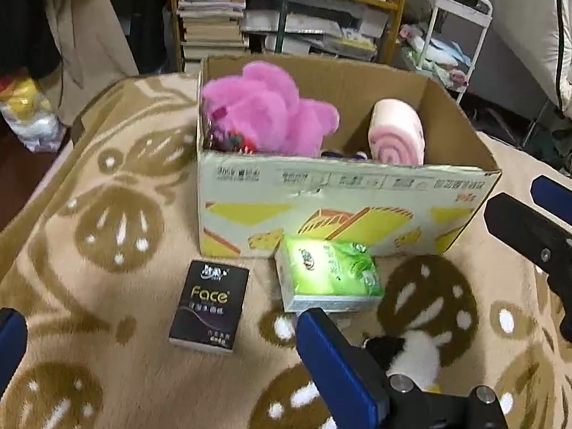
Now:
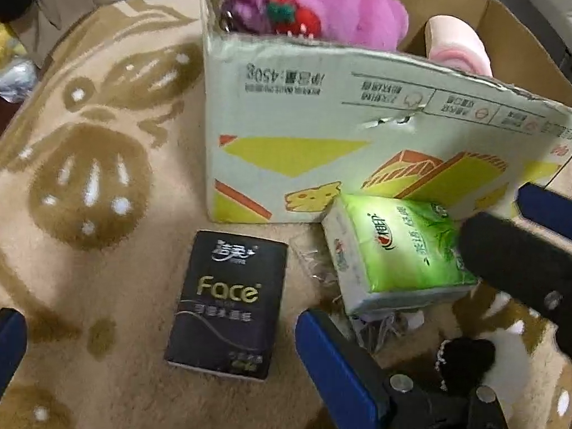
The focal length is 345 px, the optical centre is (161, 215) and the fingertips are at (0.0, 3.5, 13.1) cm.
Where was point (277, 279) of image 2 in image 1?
[241, 289]
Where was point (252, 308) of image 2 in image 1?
[223, 306]
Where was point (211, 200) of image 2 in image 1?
[202, 241]
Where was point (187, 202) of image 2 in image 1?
[187, 242]
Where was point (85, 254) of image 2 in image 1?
[116, 275]
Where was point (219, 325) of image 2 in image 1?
[203, 315]
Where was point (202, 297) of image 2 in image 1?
[193, 299]
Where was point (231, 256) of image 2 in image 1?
[212, 275]
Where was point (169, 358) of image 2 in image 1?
[171, 338]
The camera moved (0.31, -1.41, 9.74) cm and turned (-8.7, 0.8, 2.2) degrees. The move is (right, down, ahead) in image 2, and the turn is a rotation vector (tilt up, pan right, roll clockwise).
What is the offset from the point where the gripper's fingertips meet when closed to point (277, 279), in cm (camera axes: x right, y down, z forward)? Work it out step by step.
Match in image 1: (241, 289)
Lens distortion: small
With the camera's turn undone = (241, 289) rotated by (8.7, -0.8, -2.2) degrees = (236, 232)
Shift in y = 232 - 279 = -47 px
Pixels from centre = 232 - 215 = 17 px
Depth = (focal length * move down - pixels from centre * move ahead) / shift = (345 * (-1.41) - 17 * 9.74) / (-47) = (-486.45 - 165.58) / (-47) = -652.03 / (-47) = 13.9 cm
Right of the camera: about 4.9 cm
Down from the camera: about 2.7 cm
From the fingertips = (right, down, depth) - fingertips = (4.9, 2.7, 13.9) - (0.0, 3.5, 13.1) = (4.9, -0.8, 0.8) cm
Between the fingers? maybe
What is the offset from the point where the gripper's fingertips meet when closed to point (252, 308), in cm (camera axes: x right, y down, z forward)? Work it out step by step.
Match in image 1: (223, 306)
Lens distortion: small
With the camera's turn undone = (223, 306) rotated by (8.7, -0.8, -2.2) degrees = (219, 249)
Shift in y = 249 - 308 = -59 px
Pixels from centre = 249 - 215 = 34 px
Depth = (focal length * move down - pixels from centre * move ahead) / shift = (345 * (-1.41) - 34 * 9.74) / (-59) = (-486.45 - 331.16) / (-59) = -817.61 / (-59) = 13.9 cm
Right of the camera: about 3.8 cm
Down from the camera: about 3.9 cm
From the fingertips = (right, down, depth) - fingertips = (3.8, 3.9, 13.9) - (0.0, 3.5, 13.1) = (3.8, 0.4, 0.8) cm
Between the fingers? maybe
